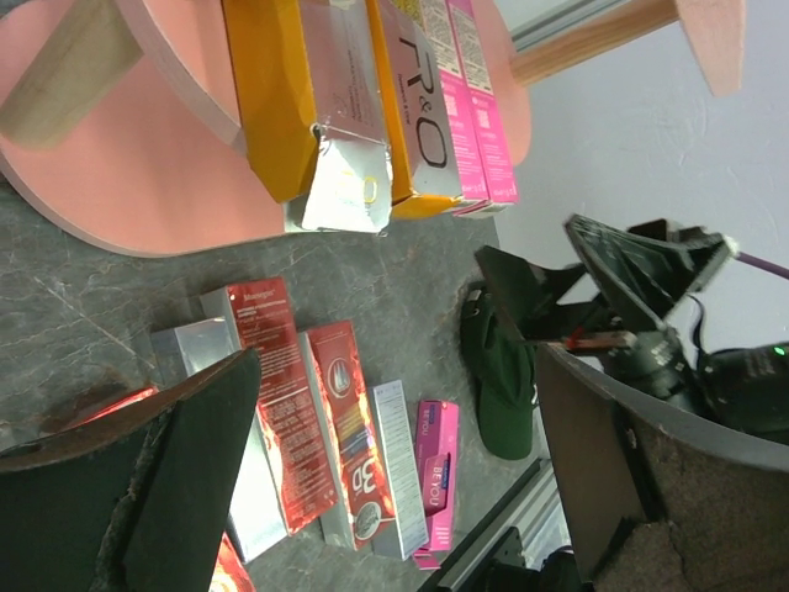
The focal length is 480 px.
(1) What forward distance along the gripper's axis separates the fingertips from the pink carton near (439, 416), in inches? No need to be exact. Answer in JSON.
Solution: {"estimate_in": 7}
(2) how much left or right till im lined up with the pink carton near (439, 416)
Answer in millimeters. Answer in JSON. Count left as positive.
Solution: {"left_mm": -46}
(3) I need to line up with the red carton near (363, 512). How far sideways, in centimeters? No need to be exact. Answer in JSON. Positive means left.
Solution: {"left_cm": 3}
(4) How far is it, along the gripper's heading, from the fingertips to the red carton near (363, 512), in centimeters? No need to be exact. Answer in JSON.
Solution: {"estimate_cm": 4}
